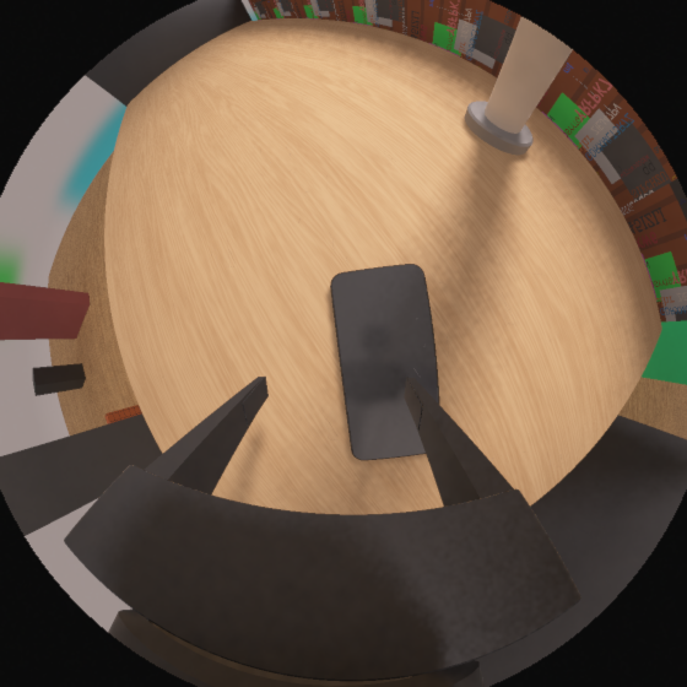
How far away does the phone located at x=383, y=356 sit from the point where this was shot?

17.3 cm

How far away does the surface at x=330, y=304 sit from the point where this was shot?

18.6 cm

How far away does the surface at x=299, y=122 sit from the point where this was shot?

18.6 cm

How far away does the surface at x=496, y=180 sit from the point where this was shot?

16.0 cm

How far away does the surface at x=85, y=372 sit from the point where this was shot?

126.1 cm

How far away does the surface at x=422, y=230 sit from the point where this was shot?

17.4 cm

